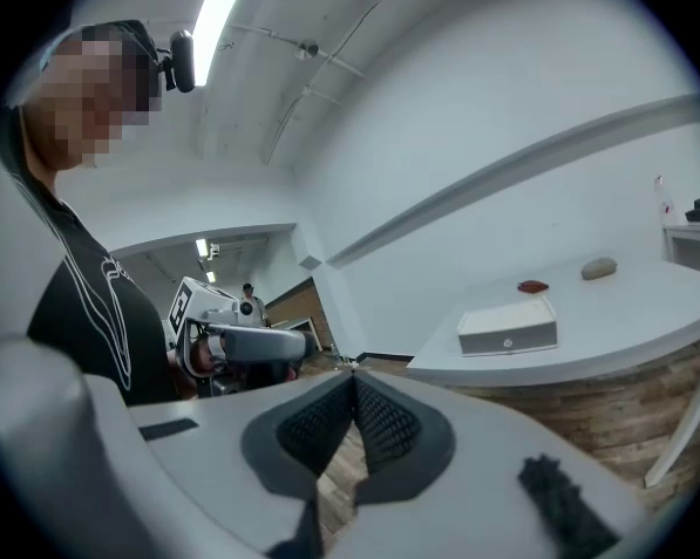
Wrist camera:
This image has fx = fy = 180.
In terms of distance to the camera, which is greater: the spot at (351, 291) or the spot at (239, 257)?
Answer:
The spot at (239, 257)
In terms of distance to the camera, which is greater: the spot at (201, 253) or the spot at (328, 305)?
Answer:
The spot at (201, 253)
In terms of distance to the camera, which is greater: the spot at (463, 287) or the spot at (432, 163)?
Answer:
The spot at (463, 287)
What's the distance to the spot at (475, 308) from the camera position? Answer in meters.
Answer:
Approximately 0.70 m
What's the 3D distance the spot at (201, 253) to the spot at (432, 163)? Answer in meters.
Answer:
Approximately 4.21 m
